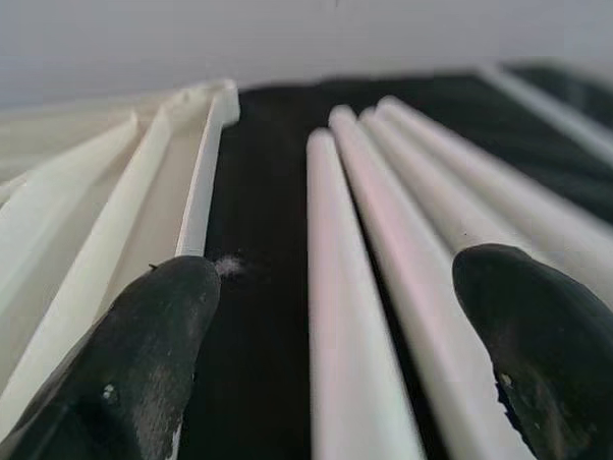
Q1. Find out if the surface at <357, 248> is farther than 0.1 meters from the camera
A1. yep

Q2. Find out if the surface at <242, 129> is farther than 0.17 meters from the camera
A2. yep

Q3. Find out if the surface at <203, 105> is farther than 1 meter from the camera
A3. nope

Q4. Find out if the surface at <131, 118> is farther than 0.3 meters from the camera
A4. yep

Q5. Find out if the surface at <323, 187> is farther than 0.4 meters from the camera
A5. nope

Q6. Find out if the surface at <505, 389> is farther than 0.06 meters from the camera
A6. yep

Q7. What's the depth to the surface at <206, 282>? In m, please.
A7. ~0.089 meters

